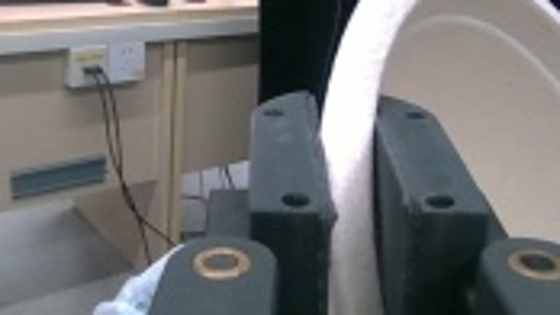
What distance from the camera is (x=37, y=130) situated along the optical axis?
144.1cm

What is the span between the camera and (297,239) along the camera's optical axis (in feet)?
0.26

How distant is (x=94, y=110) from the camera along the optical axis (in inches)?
59.02

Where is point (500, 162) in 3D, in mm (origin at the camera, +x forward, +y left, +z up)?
(210, -66, -1)

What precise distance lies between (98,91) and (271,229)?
57.83 inches

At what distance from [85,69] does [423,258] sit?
56.51 inches

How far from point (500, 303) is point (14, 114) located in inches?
56.95

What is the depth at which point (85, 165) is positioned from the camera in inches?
60.52

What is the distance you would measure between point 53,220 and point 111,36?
2.864ft

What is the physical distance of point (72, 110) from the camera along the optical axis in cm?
146.9

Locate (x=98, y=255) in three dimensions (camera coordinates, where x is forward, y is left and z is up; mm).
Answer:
(1962, 511, -273)

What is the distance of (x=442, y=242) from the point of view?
80mm

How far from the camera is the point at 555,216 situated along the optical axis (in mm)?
214

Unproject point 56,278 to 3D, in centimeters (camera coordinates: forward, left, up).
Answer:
(184.4, 59.1, -31.6)

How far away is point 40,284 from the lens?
1807 millimetres

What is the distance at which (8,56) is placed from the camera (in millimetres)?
1343
